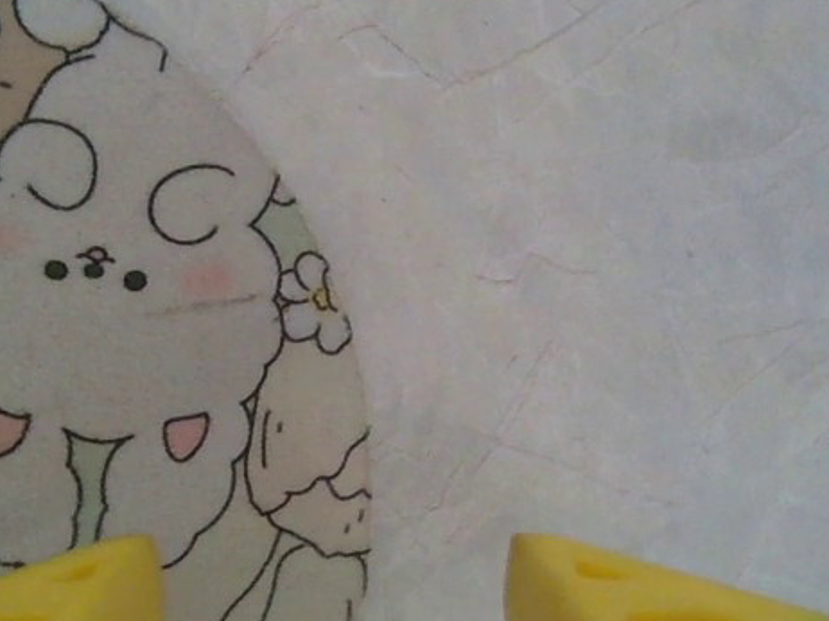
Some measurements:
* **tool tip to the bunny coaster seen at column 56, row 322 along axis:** 24 mm
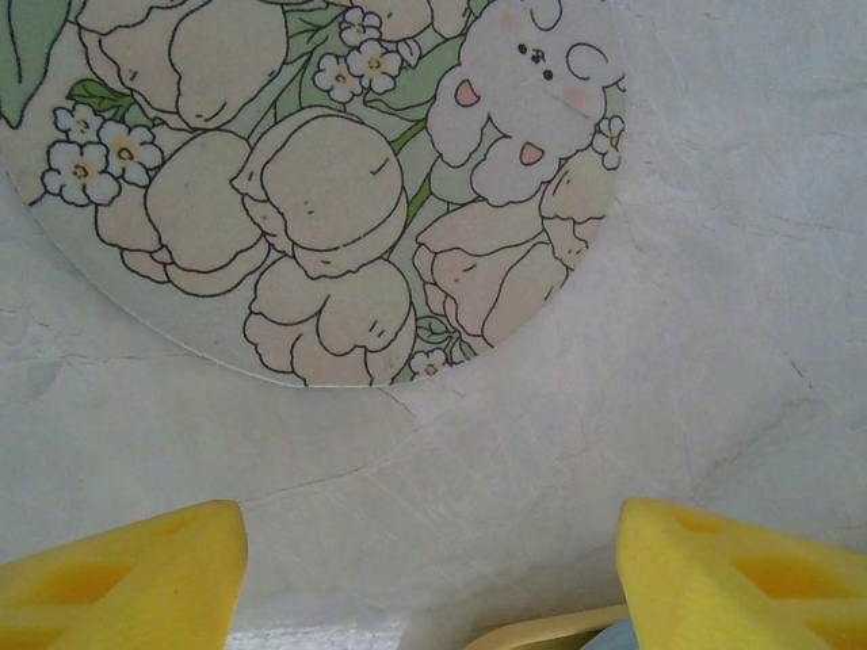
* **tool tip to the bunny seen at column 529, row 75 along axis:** 116 mm
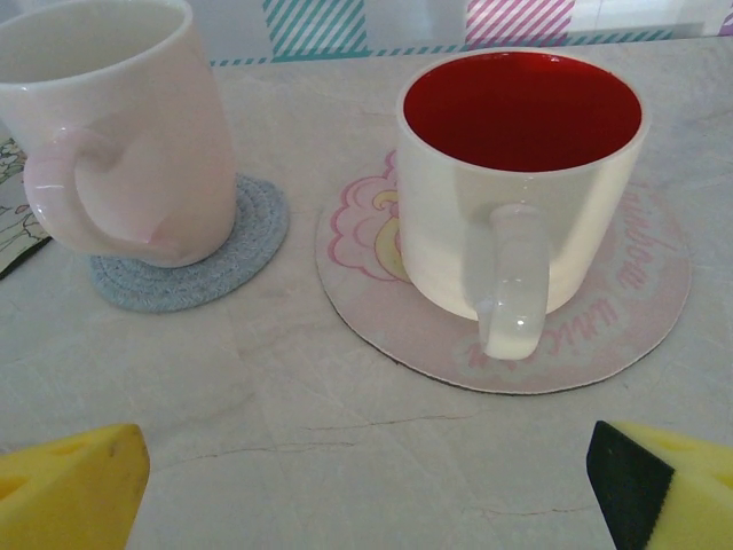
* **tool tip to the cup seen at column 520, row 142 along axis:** 141 mm
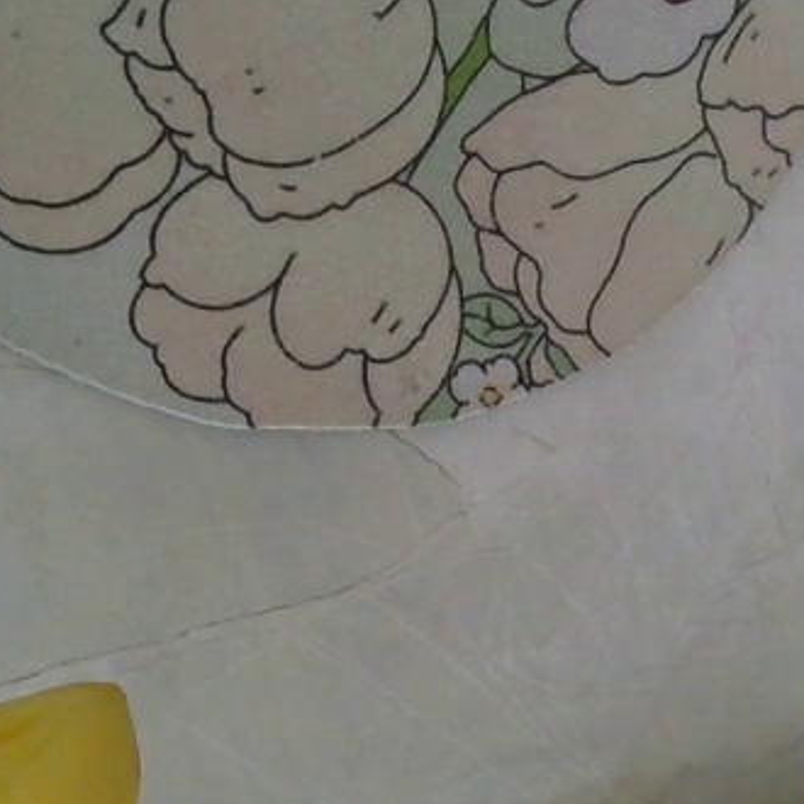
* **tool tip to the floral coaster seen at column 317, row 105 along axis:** 77 mm
